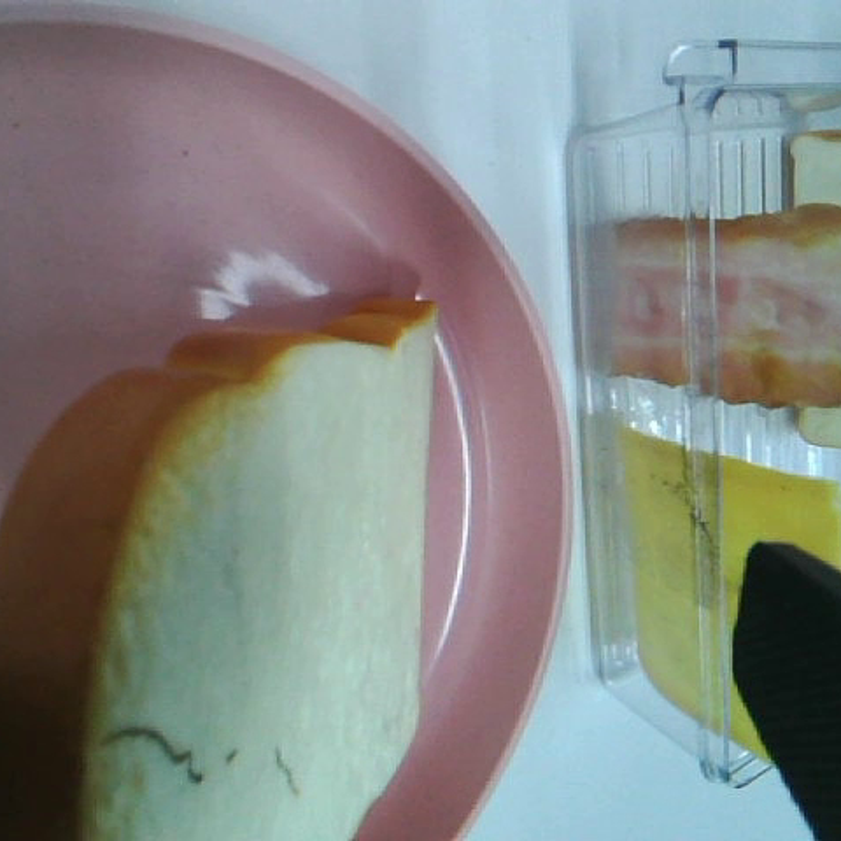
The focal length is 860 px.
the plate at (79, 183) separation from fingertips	10.3 cm
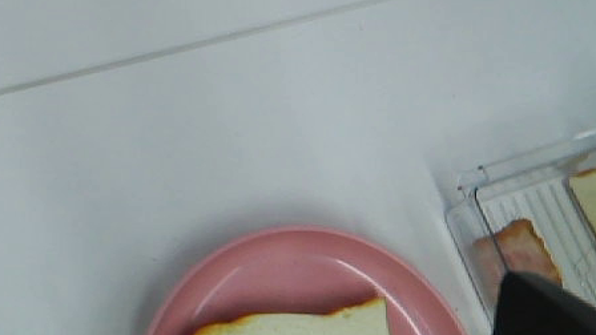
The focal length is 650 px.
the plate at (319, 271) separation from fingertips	30.4 cm
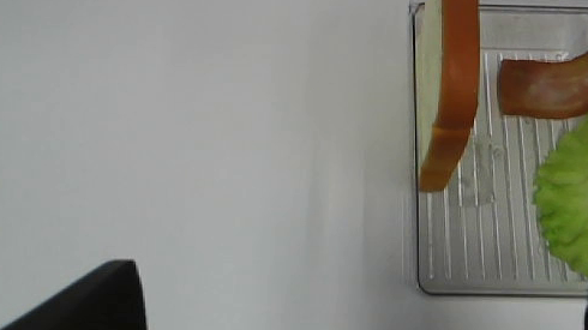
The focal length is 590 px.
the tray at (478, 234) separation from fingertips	28.8 cm
